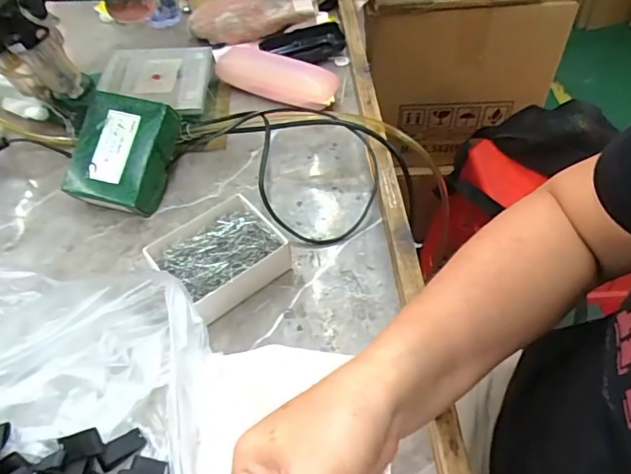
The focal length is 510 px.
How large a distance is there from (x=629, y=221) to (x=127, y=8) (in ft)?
1.52

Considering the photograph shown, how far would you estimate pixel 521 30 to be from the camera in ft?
2.48

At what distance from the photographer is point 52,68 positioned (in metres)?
0.48

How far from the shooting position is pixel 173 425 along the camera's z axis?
0.32 meters

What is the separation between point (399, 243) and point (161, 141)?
9.79 inches

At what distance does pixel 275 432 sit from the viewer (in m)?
0.25

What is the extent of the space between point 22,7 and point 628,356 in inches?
19.81

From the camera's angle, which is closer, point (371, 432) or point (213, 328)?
point (371, 432)

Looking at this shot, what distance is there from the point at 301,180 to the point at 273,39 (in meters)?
0.23

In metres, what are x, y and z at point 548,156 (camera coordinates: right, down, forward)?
(0.333, -0.115, 0.715)

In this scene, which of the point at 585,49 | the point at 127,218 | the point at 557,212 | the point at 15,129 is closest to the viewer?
the point at 557,212

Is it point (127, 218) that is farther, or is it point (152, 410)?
point (127, 218)

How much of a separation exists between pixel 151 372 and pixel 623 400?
0.997 ft

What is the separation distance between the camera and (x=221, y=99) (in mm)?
615

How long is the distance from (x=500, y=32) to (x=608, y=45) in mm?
1142

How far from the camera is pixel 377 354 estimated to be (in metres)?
0.27

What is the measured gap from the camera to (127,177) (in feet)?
1.56

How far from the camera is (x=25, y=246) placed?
0.49 metres

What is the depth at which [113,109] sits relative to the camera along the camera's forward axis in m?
0.49

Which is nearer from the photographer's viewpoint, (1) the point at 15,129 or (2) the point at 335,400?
(2) the point at 335,400

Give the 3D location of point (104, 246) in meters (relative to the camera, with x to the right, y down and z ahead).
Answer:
(-0.201, 0.008, 0.486)

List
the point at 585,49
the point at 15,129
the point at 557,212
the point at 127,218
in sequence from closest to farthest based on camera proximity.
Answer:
the point at 557,212
the point at 127,218
the point at 15,129
the point at 585,49

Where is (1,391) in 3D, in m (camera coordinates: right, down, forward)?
(-0.233, 0.114, 0.383)
